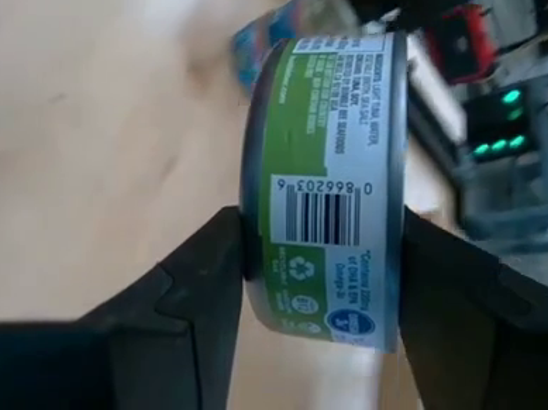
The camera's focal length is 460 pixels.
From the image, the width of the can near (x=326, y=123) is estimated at 33 millimetres.
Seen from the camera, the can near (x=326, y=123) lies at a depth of 96 millimetres.
